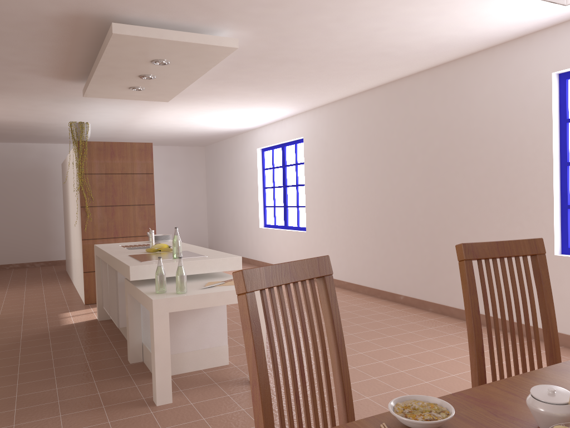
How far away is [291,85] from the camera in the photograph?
5.58 metres

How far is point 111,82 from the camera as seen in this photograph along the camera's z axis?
4623 millimetres

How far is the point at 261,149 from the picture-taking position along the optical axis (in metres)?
8.98

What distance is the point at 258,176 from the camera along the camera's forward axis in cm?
896

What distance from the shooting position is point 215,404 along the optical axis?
297 cm

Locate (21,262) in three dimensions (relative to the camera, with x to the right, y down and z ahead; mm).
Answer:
(-5274, 977, 9898)

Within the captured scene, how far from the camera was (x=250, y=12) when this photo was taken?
132 inches

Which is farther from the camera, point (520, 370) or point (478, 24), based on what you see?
point (478, 24)

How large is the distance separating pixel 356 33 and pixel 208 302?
235 cm

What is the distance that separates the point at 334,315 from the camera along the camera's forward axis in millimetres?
1362

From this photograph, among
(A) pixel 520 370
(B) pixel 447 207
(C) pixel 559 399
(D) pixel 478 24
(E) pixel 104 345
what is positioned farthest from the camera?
(B) pixel 447 207

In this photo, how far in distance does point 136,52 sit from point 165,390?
2424 mm

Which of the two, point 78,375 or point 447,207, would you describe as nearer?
point 78,375

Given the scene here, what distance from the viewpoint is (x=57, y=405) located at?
9.92 feet

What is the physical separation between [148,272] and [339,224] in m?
3.64

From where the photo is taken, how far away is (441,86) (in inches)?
193

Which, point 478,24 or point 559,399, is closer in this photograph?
point 559,399

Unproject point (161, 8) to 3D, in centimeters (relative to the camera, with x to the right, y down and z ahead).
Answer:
(-82, -135, 325)

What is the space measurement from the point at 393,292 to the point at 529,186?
6.95 feet

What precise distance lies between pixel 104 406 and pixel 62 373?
32.2 inches

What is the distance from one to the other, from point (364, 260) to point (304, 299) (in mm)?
4943

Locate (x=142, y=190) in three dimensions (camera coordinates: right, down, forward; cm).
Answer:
(-183, -30, 634)

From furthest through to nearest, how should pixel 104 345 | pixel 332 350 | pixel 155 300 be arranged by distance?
pixel 104 345 > pixel 155 300 > pixel 332 350
